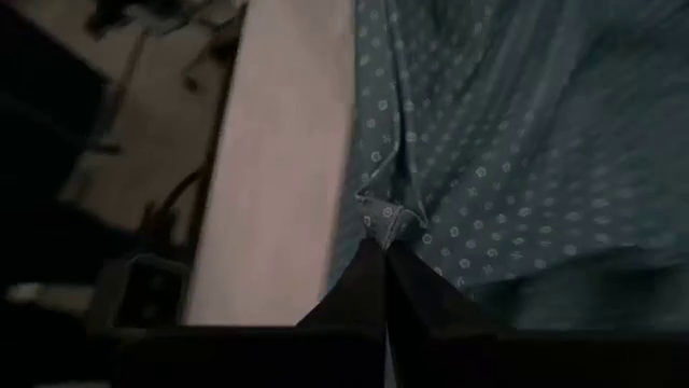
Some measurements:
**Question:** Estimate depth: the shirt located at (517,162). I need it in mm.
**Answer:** Estimated at 174 millimetres.

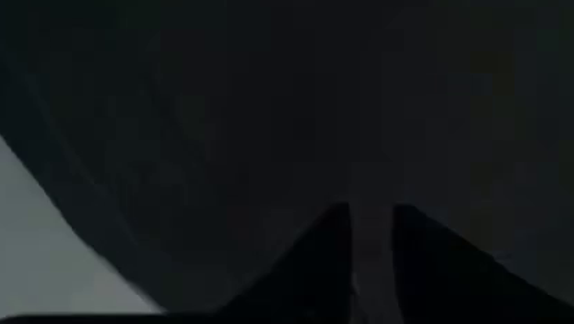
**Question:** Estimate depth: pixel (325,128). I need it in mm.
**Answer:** Estimated at 133 millimetres.

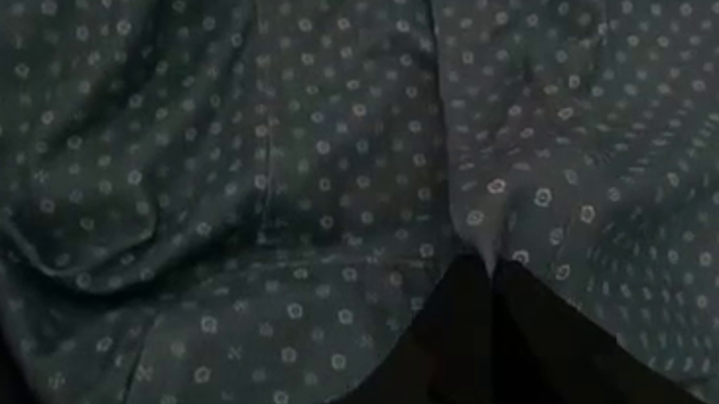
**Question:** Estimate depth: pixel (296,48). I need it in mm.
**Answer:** Estimated at 186 millimetres.

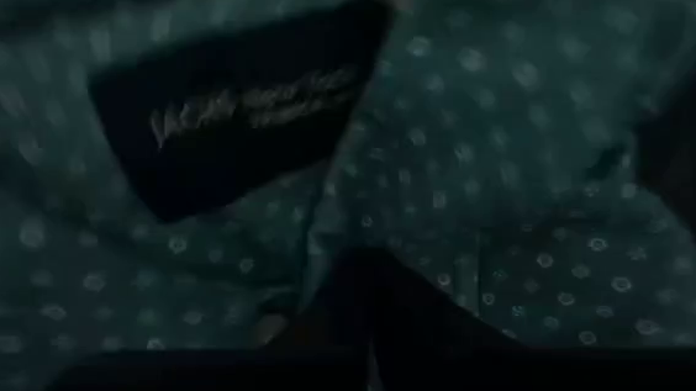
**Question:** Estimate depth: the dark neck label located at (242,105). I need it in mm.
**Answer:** Estimated at 132 millimetres.

